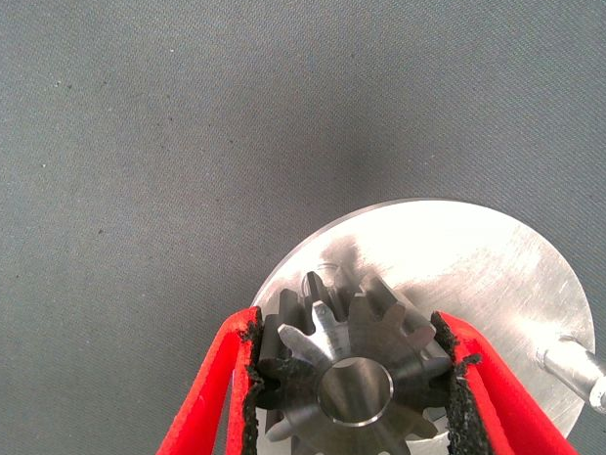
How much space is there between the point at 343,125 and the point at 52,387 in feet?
0.454

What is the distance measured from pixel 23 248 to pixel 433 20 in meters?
0.151

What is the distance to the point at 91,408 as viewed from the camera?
14.1cm

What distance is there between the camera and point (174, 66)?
0.116 metres

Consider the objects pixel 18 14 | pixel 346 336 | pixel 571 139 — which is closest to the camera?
pixel 346 336

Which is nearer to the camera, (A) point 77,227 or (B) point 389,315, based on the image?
(B) point 389,315

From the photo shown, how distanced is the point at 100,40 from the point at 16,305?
0.299ft

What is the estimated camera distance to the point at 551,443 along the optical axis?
62 millimetres

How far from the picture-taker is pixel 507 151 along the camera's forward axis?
12.9 cm

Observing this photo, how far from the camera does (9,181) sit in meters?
0.120

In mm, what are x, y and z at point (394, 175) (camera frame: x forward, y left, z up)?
(128, -31, 17)

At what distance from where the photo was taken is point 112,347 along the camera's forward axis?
5.30 inches

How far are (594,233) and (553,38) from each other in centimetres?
7.2

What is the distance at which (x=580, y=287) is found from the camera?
0.451 feet

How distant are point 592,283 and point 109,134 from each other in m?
0.182

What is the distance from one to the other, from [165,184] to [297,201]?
0.140 ft

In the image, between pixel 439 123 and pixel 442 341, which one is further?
pixel 439 123

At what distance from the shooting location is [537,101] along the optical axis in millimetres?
127

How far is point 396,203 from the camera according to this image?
12.9cm

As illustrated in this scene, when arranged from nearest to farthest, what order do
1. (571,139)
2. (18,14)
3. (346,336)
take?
(346,336) → (18,14) → (571,139)

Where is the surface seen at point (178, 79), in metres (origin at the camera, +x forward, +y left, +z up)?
(0.116, 0.038, 0.045)

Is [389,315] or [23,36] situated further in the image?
[23,36]

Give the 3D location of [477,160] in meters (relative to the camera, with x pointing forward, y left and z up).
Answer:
(0.129, -0.060, 0.023)
